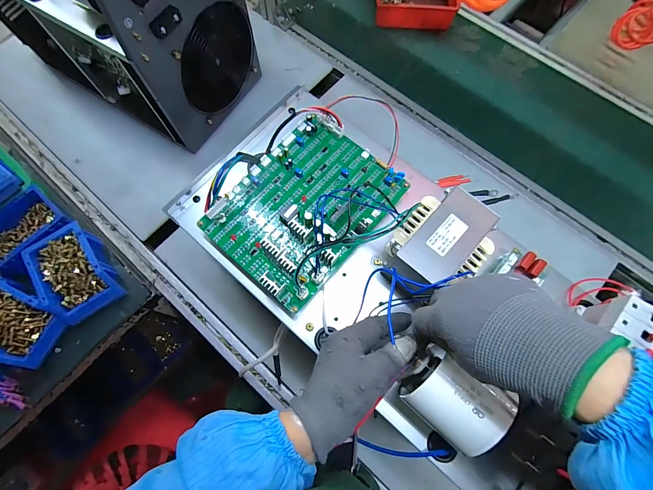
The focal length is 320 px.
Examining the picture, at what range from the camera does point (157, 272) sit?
63.6 centimetres

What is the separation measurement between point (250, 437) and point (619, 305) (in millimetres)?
325

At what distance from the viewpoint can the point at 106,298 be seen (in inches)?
21.96

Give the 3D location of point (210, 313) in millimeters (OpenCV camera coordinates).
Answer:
(-225, 132, 613)

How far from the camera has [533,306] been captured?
8.69 inches

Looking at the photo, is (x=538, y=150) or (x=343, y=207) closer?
(x=343, y=207)

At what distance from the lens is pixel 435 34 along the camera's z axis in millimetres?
825

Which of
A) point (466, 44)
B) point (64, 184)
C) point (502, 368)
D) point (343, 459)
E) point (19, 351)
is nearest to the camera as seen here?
point (502, 368)

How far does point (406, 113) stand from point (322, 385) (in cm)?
65.9

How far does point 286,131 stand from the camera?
41.3 centimetres

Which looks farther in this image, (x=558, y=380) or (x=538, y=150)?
(x=538, y=150)

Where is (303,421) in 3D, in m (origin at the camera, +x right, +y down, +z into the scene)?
(-0.019, 0.146, 0.264)

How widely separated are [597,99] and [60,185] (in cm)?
119.8

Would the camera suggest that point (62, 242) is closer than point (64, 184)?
Yes

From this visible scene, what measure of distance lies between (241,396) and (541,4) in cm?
168.1

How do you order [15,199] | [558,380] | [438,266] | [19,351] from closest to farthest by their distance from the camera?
[558,380]
[438,266]
[19,351]
[15,199]

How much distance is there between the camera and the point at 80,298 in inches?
21.58

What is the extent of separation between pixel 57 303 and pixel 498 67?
1036 millimetres

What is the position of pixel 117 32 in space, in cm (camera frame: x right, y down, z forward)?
(-28.9, -29.3, 44.3)

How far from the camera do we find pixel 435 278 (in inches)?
11.88

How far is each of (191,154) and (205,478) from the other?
0.641 metres

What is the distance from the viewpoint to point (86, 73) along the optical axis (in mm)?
660

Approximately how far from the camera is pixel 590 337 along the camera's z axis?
19.8 centimetres
